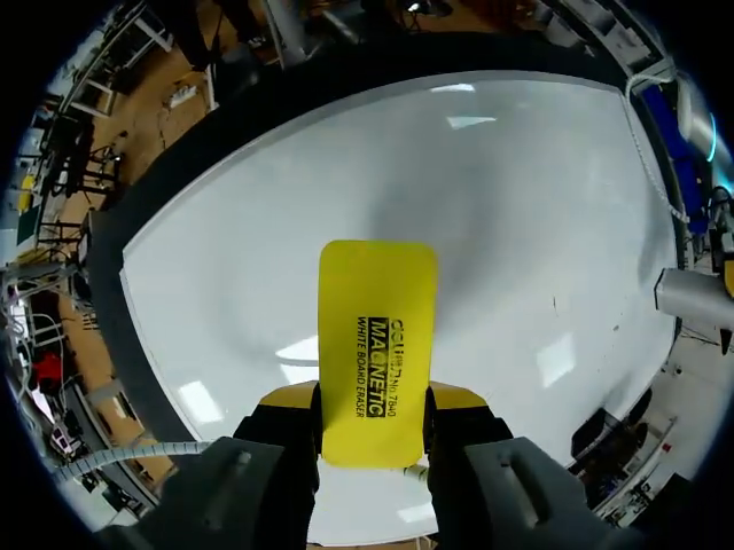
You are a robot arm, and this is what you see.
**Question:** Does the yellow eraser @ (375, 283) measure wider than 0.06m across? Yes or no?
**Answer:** No.

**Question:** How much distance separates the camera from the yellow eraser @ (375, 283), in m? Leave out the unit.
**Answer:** 0.089

